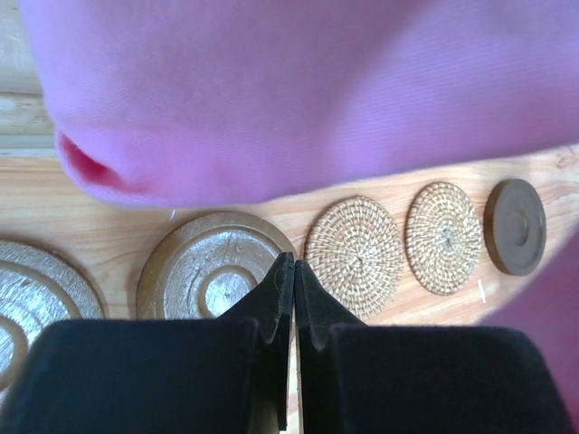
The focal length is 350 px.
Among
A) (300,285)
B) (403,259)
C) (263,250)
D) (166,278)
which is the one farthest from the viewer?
(403,259)

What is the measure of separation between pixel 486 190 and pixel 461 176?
0.043 m

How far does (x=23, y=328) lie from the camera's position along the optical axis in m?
0.169

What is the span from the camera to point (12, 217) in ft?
0.574

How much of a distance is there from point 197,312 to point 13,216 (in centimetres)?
10.8

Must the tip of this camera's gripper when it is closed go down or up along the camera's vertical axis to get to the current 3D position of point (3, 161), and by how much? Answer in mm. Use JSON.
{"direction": "up", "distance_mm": 48}

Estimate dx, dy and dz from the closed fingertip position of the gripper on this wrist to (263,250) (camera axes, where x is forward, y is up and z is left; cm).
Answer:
(8.4, -0.2, 2.0)

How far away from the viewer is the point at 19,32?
0.174 m

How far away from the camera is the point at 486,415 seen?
30mm

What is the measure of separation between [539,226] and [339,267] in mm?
297

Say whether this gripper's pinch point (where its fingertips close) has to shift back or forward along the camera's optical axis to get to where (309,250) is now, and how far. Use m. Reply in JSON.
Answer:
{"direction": "forward", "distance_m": 0.105}

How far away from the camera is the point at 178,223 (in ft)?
0.706

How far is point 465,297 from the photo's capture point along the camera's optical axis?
1.163 feet

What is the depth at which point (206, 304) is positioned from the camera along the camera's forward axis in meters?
0.216

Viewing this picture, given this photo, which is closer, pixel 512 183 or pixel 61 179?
pixel 61 179

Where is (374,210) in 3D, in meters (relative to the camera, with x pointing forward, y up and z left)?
(0.288, 0.008, -0.064)

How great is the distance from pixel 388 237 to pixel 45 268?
0.236 m

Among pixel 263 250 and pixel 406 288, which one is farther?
pixel 406 288

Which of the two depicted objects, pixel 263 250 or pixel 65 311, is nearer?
pixel 65 311

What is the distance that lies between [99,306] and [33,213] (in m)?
0.058

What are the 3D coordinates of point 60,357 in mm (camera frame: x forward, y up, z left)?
(32, -13, 22)

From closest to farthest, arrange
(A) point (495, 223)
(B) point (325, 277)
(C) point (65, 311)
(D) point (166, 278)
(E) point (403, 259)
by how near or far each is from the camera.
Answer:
(C) point (65, 311) → (D) point (166, 278) → (B) point (325, 277) → (E) point (403, 259) → (A) point (495, 223)

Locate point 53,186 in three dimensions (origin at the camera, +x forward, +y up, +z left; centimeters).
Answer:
(18.4, 1.8, 12.7)

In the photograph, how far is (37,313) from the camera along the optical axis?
17.1cm

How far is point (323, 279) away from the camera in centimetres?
25.9

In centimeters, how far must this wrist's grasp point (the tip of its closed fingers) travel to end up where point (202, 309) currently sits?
9.3
